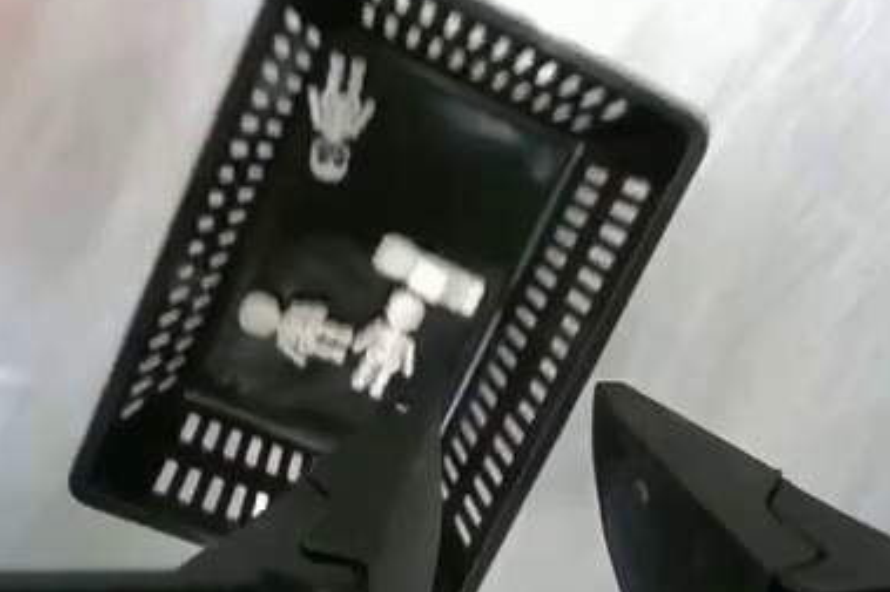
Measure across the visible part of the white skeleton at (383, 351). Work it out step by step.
True size ~ 3.4 cm
Opposite edges: (376, 398), (394, 292)
Apparent size = sqrt((394 - 376)**2 + (398 - 292)**2) = 108 px
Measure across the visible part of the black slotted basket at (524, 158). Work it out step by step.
True size ~ 11.1 cm
Opposite edges: (183, 201), (576, 398)
Apparent size = sqrt((576 - 183)**2 + (398 - 201)**2) = 440 px
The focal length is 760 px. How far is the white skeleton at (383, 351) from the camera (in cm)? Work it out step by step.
Distance = focal length * true size / apparent size = 760 * 3.4 / 108 = 23.9 cm
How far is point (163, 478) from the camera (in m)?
0.206
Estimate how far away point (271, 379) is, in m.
0.239
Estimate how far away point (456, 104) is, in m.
0.229
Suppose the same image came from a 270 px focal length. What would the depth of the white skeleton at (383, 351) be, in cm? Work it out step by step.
Distance = focal length * true size / apparent size = 270 * 3.4 / 108 = 8.5 cm
